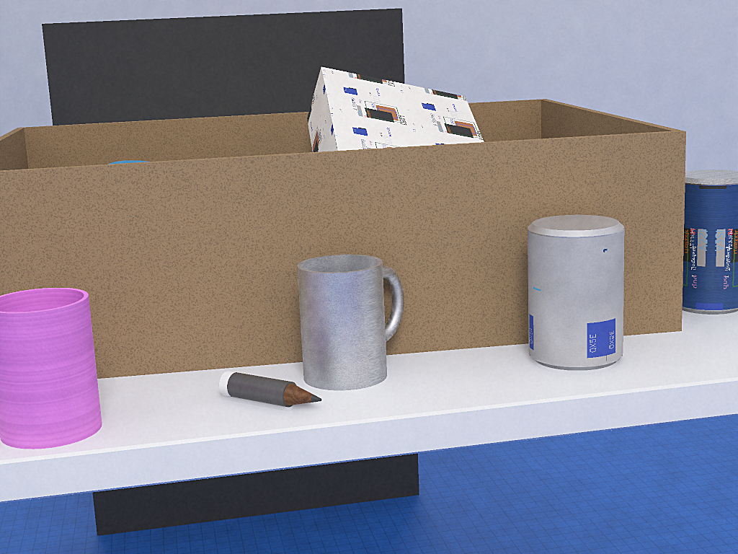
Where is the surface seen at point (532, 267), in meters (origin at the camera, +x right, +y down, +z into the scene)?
(0.127, -0.007, 0.857)

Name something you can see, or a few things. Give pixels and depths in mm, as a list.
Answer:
- mug [346,319]: 819 mm
- marker [264,389]: 801 mm

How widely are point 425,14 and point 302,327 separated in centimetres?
260.1

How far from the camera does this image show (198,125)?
123.7 centimetres

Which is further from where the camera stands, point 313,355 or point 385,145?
point 385,145

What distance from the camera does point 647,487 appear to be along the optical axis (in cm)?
265.4

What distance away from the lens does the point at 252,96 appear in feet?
7.82

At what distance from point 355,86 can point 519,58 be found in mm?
2285

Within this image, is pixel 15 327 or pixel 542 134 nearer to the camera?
pixel 15 327

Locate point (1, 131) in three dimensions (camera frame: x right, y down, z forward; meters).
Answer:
(-1.156, -0.456, 3.473)

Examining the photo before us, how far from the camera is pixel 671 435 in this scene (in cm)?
296.6

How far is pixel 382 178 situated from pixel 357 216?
3.7cm

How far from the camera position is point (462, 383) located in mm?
835

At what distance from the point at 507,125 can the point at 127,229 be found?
0.56m

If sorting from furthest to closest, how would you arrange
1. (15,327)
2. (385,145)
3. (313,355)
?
1. (385,145)
2. (313,355)
3. (15,327)

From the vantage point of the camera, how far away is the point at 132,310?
34.50 inches

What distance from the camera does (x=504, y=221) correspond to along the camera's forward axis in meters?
0.90

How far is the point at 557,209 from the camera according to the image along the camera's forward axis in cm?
90.4
